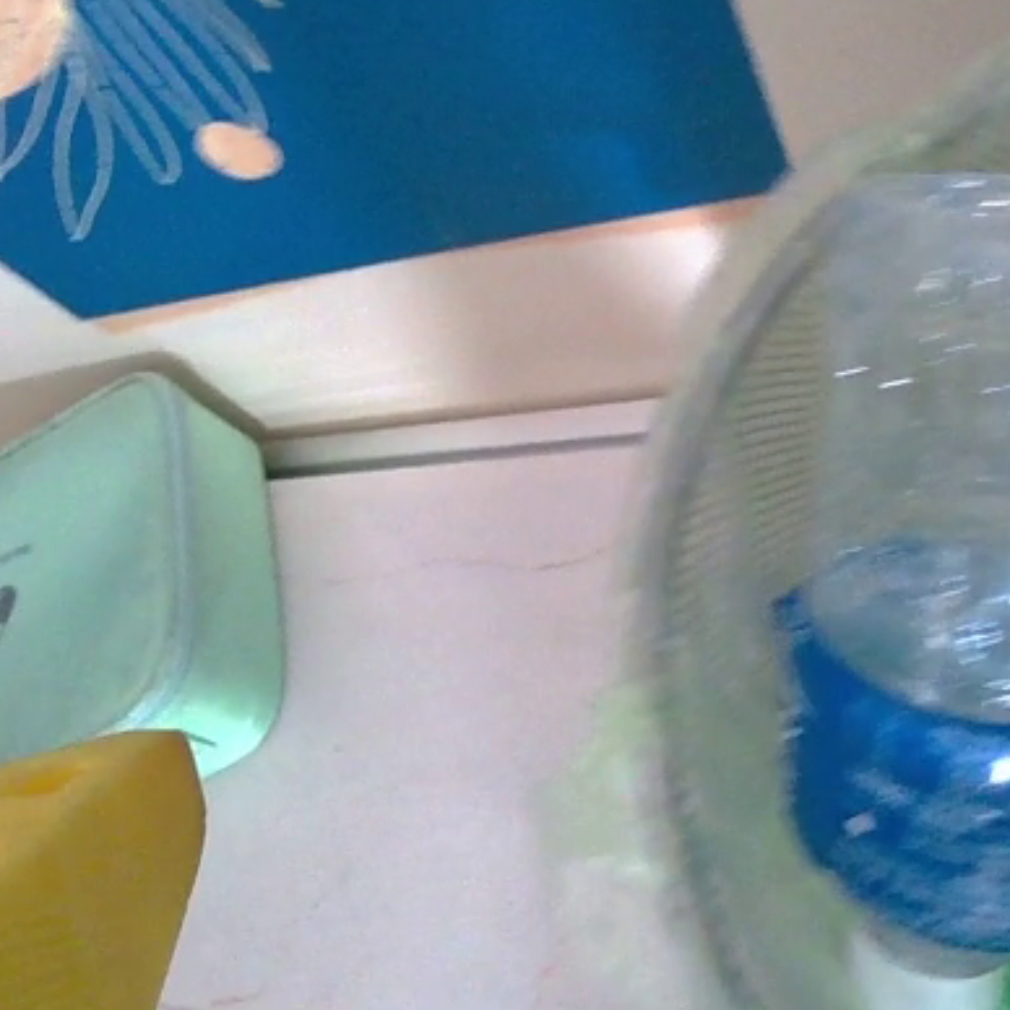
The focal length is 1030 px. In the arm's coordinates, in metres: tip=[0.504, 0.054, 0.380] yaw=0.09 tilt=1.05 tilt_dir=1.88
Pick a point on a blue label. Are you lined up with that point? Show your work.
Blue label: pixel (920, 808)
Spot straight below the gripper: (834, 903)
Gap right in the image: about 0.019 m
Gap up in the image: about 0.010 m
Image right, in the arm's axes = (cos(yaw), sin(yaw)) = (cos(0.09), sin(0.09)) = (0.996, 0.090)
Image up, in the arm's axes = (-sin(yaw), cos(yaw)) = (-0.090, 0.996)
Move = gap right * image right + gap up * image up = 0.019 * (0.996, 0.090) + 0.010 * (-0.090, 0.996) = (0.018, 0.012) m
Target = tip + move = (0.504, 0.054) + (0.018, 0.012) = (0.522, 0.066) m
Length of the move = sqrt(0.018^2 + 0.012^2) = 0.022 m
Lined up (within 0.02 m)? 0.022 >= 0.02, so no
